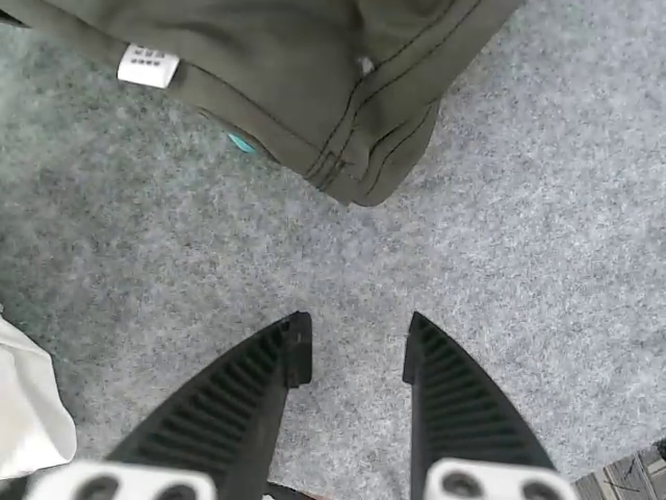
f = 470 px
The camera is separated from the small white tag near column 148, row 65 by 5.4 inches.
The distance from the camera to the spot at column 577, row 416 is 9.1 inches.
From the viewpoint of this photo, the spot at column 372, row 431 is 9.0 inches away.
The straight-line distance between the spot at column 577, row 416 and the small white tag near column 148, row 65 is 9.4 inches.
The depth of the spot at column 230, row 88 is 5.5 inches.
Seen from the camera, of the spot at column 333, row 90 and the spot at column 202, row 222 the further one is the spot at column 202, row 222.
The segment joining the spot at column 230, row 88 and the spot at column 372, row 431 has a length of 6.7 inches.
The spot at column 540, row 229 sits 8.2 inches from the camera.
